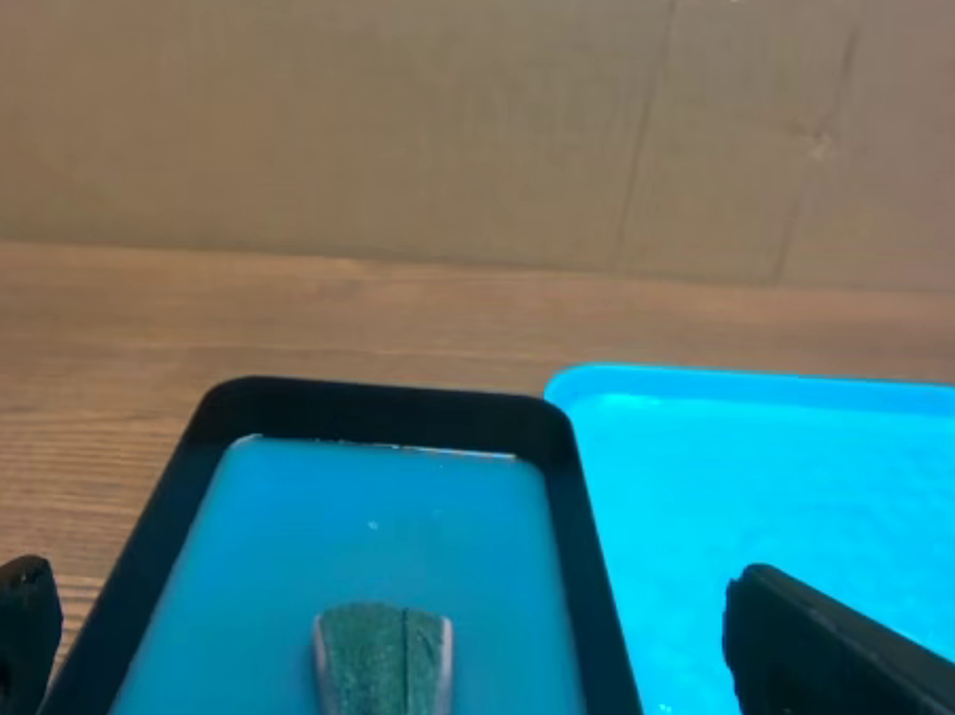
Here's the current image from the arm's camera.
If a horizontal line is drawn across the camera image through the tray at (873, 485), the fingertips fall below it.
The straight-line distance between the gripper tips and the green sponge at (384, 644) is 0.166 m.
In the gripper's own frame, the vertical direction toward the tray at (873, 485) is down.
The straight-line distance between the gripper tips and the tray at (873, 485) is 0.379 m.
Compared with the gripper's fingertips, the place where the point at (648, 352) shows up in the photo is higher.
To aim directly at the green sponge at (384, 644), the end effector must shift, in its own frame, down.
